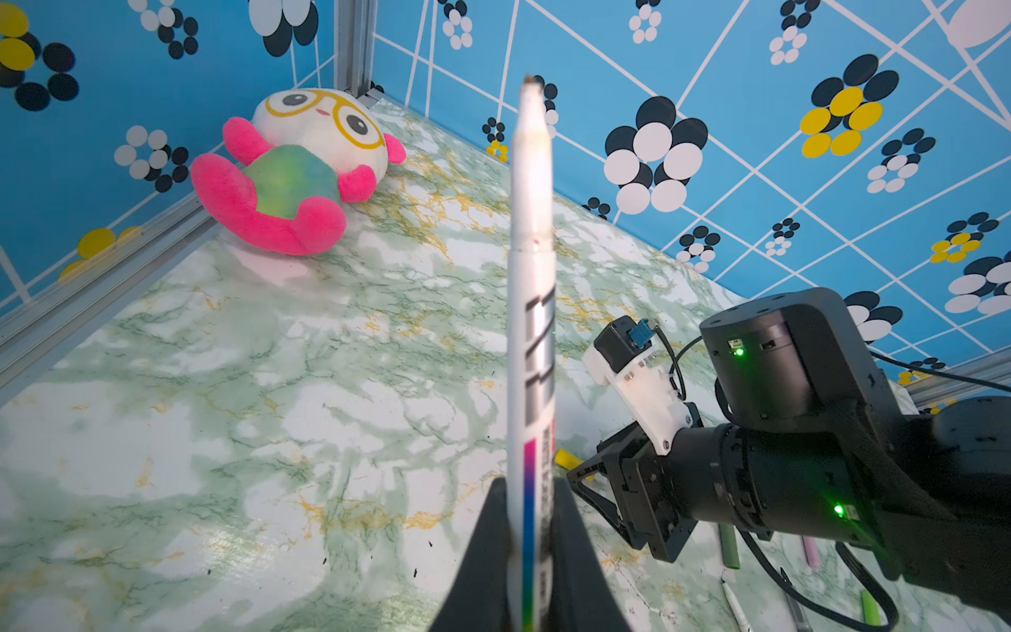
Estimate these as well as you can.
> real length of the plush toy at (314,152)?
17.0 cm.
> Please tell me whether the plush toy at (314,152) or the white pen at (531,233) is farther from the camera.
The plush toy.
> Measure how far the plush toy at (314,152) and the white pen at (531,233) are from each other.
34.8 cm.
